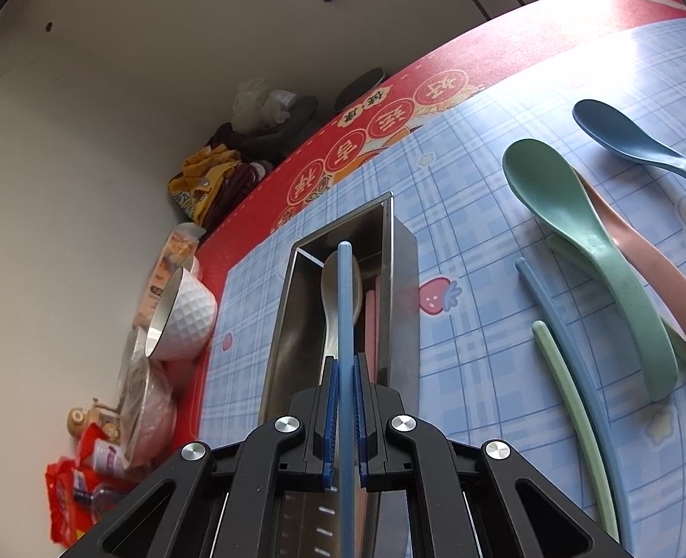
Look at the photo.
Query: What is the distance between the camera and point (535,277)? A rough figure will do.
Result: I'd estimate 13 cm.
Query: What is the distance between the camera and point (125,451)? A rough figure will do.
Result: I'd estimate 31 cm.
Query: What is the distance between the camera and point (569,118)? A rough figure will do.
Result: I'd estimate 15 cm.
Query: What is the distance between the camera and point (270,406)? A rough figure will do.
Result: I'd estimate 17 cm.
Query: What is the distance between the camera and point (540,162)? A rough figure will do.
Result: I'd estimate 13 cm.
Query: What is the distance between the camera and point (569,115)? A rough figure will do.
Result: I'd estimate 15 cm.
